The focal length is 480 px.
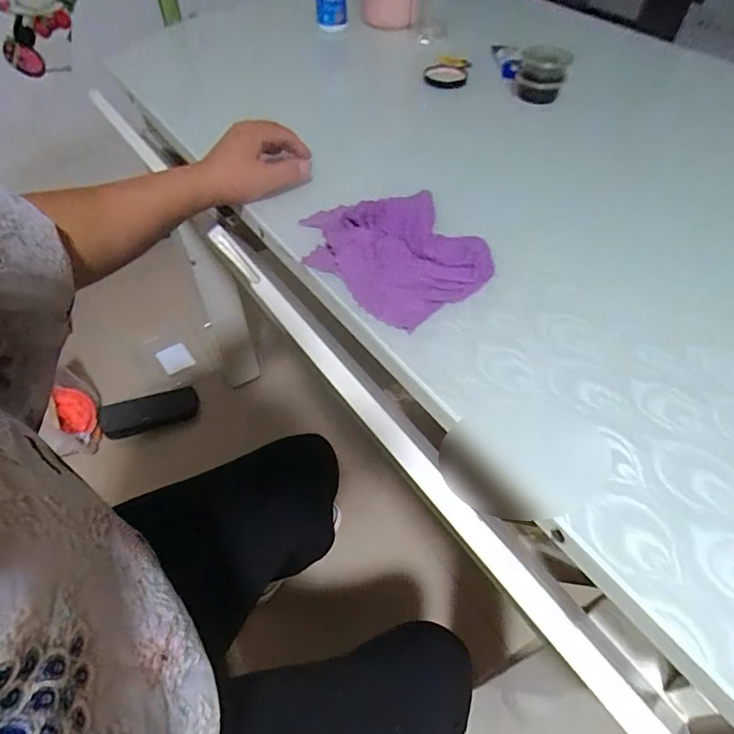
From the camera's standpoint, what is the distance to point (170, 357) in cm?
139.0

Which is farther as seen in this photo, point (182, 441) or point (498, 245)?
point (182, 441)

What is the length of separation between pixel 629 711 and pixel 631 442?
160 mm

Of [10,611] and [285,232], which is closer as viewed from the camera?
[10,611]

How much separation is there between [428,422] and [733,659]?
0.31 meters

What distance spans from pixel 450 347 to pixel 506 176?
27.77 inches

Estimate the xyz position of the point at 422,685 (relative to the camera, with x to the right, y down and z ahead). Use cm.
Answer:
(5.9, 33.7, 49.0)

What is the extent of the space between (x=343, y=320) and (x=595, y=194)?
0.71 metres

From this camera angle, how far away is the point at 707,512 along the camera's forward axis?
0.29m

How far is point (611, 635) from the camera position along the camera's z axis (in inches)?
13.56

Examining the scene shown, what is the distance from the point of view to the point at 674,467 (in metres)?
0.31

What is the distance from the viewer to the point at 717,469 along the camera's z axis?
0.31m

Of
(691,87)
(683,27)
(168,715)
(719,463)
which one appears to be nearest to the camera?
(168,715)

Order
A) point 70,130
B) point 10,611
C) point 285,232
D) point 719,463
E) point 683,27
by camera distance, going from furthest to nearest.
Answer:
point 683,27, point 70,130, point 285,232, point 719,463, point 10,611

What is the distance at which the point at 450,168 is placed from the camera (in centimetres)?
99.1

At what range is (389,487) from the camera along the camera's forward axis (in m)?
1.05

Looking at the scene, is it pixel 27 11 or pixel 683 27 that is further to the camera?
pixel 683 27

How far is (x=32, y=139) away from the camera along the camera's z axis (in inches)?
52.24

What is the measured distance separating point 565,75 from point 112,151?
124.6 cm

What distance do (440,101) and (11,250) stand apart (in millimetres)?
641

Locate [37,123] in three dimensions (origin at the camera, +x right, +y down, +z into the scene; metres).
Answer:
(-0.862, -0.632, 1.312)

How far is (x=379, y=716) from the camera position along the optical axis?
0.47m

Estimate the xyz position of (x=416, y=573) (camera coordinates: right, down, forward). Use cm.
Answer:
(10.4, 43.6, 98.8)
